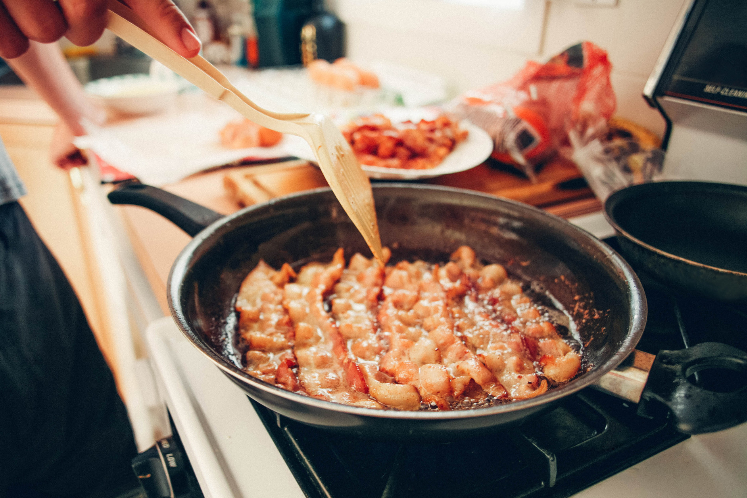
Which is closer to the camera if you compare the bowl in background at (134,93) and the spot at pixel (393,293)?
spot at pixel (393,293)
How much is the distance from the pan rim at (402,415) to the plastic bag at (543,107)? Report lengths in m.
0.532
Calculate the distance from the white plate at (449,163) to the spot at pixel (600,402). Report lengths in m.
0.351
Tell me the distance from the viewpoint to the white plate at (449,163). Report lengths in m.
0.661
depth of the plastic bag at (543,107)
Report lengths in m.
0.688
